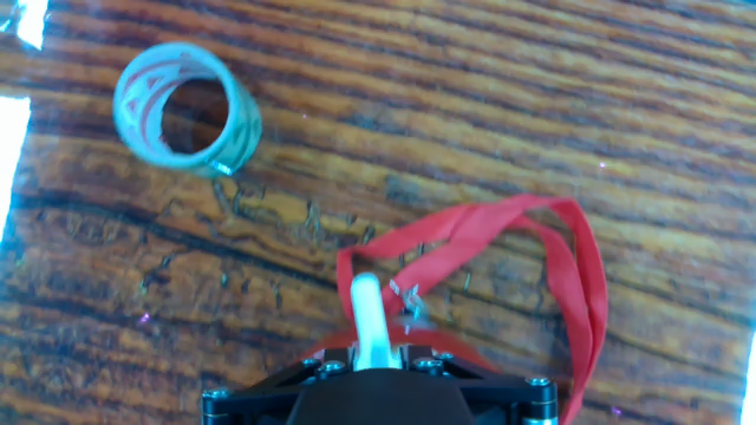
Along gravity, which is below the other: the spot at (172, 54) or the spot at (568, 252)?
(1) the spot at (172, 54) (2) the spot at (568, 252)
2
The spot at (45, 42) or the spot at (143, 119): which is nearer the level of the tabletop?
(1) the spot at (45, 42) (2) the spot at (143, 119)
1
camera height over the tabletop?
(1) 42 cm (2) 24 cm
1
